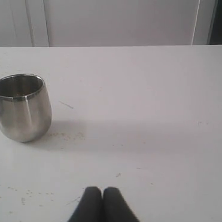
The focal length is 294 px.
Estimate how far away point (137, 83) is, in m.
0.536
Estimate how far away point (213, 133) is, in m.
0.412
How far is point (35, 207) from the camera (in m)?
0.317
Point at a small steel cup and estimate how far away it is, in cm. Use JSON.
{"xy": [21, 108], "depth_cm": 36.2}
